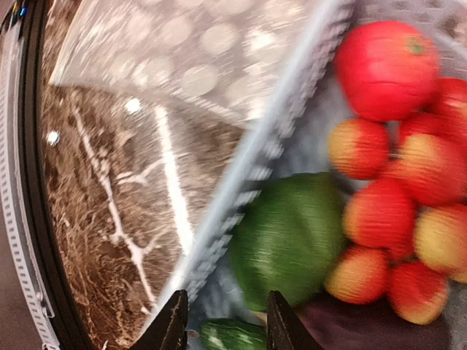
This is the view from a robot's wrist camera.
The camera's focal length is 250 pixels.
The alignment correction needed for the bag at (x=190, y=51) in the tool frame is 3.2 cm to the left and 9.9 cm up.
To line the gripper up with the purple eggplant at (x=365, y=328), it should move 7.8 cm to the right and 3.8 cm down.
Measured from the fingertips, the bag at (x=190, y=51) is 18.6 cm away.
